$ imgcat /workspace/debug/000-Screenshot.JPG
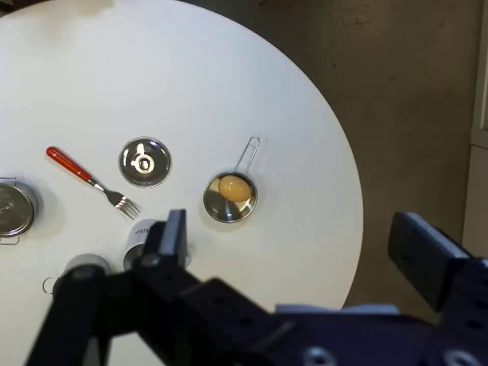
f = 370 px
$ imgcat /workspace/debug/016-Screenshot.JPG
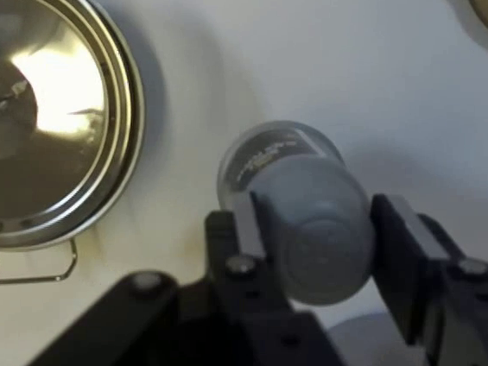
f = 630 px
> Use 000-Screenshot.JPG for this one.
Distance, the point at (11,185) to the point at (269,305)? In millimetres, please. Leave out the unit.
540
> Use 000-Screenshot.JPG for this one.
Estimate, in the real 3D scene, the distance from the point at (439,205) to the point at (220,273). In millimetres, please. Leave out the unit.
1245
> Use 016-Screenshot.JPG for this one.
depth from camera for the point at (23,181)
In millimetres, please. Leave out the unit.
222
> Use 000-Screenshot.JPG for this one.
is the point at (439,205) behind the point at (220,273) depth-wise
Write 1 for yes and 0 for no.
1
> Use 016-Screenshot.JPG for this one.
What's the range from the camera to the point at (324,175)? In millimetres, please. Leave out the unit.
172
